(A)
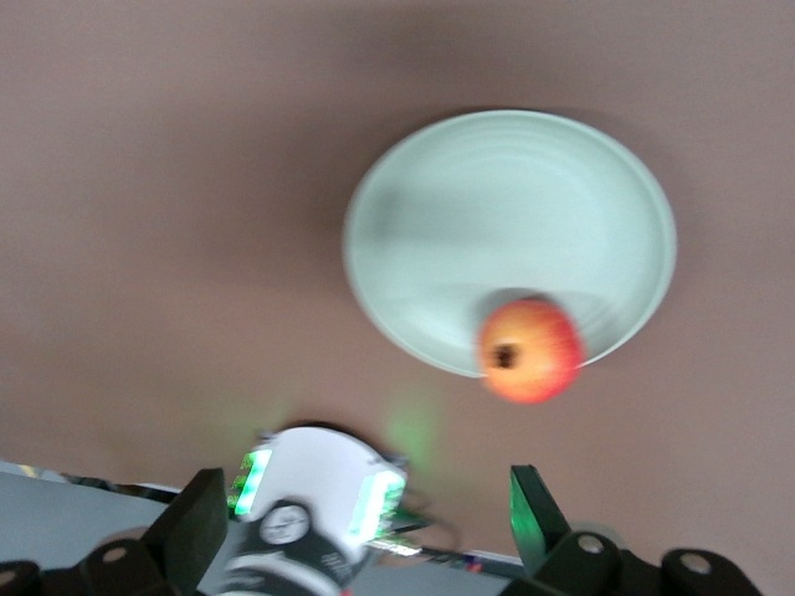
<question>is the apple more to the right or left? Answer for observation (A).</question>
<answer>right</answer>
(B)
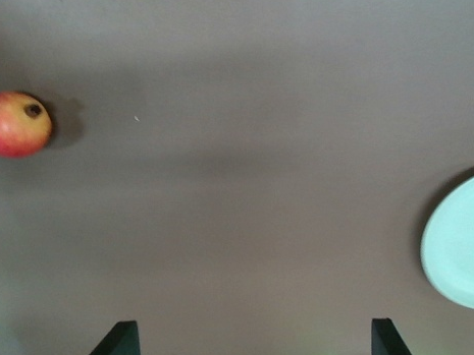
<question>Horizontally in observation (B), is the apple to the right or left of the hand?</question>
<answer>left</answer>
